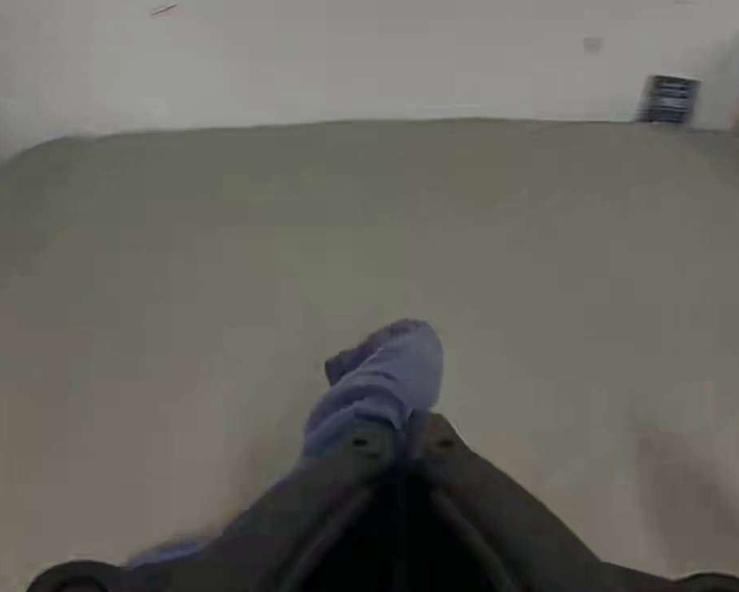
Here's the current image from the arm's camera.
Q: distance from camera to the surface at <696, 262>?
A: 59.2 centimeters.
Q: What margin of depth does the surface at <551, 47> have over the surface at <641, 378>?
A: 43.6 centimeters.
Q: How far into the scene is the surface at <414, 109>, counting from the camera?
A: 99.0 centimeters.
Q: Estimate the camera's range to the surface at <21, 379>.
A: 45.0 centimeters.
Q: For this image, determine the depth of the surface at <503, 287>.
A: 57.0 centimeters.
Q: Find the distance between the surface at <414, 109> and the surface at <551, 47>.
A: 36.7 centimeters.
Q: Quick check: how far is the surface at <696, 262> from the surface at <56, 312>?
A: 93.6 centimeters.
